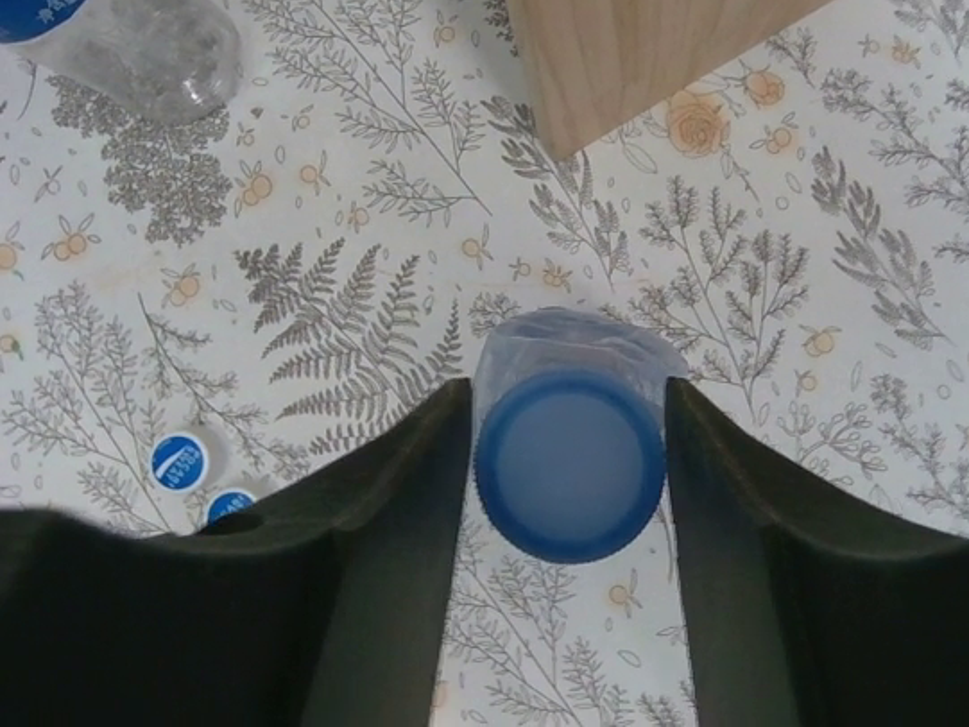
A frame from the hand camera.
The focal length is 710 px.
Input: In the OpenGL convention, where the camera looks down the negative z axis, which object has the more negative z value, the bottle located at (94, 6) or the blue cap located at (570, 450)?
1: the blue cap 2: the bottle
Output: 2
Input: Which wording, closer to or farther from, turns 'the blue cap located at (570, 450) is ___ the lens than the bottle located at (94, 6)' into a correct statement?
1: farther from 2: closer to
Output: 2
Input: Turned a quarter turn clockwise, would the bottle located at (94, 6) sit above the blue cap located at (570, 450) in the picture?
1: yes 2: no
Output: 1
Input: If detections are sorted by top-left-origin y in descending order, which comes first, the bottle located at (94, 6) or the blue cap located at (570, 450)?
1: the blue cap 2: the bottle
Output: 1
Input: Reading the picture upward from its lower edge, which comes last, the blue cap located at (570, 450) or the bottle located at (94, 6)?
1: the bottle 2: the blue cap
Output: 1
Input: Suppose the bottle located at (94, 6) and the blue cap located at (570, 450) trade spots. Would the bottle located at (94, 6) then be the one farther left in the image?
1: yes 2: no
Output: 2
